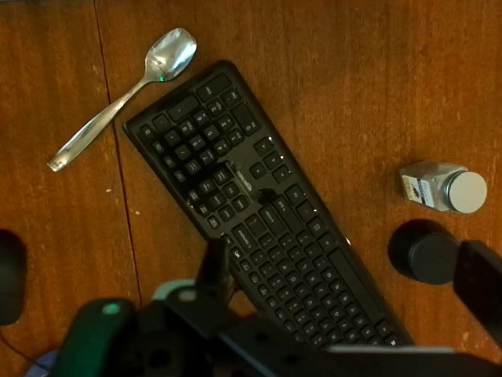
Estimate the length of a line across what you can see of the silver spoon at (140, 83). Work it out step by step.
Real span ≈ 20.5 cm
Endpoints: (54, 171), (190, 34)
Span in pixels = √((190 - 54)² + (171 - 34)²) = 193 px
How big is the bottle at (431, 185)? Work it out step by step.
Real span ≈ 9.5 cm
Endpoints: (402, 183), (486, 191)
Span in pixels = √((486 - 402)² + (191 - 183)²) = 84 px
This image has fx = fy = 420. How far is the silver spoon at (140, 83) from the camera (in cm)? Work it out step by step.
Depth = focal length · real span / span in pixels = 420 · 20.5 / 193 = 44.6 cm
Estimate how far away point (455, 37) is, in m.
0.50
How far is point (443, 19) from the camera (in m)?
0.49
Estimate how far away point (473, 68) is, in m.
0.51
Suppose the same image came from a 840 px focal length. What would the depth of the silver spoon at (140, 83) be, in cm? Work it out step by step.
Depth = focal length · real span / span in pixels = 840 · 20.5 / 193 = 89.2 cm
